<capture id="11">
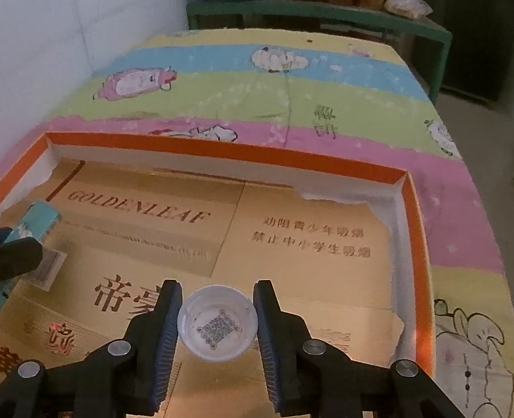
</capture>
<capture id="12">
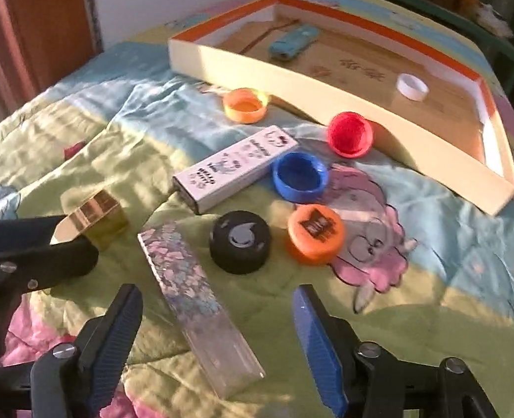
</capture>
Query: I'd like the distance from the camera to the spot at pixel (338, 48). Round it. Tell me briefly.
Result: Around 30 cm.
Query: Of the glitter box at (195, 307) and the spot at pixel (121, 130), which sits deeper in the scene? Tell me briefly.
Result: The spot at pixel (121, 130), by depth.
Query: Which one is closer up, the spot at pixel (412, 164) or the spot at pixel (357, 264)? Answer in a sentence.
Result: That would be the spot at pixel (357, 264).
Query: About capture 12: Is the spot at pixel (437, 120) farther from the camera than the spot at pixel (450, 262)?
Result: yes
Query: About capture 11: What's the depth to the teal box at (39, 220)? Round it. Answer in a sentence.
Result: The teal box at (39, 220) sits about 15 cm away.
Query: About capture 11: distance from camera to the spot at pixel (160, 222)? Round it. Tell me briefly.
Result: Roughly 19 cm.
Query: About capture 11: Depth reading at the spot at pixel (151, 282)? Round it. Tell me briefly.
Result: Around 16 cm.
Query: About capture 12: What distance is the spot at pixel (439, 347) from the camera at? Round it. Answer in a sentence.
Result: It's 13 cm away.
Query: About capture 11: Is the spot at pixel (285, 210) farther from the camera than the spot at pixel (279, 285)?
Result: yes
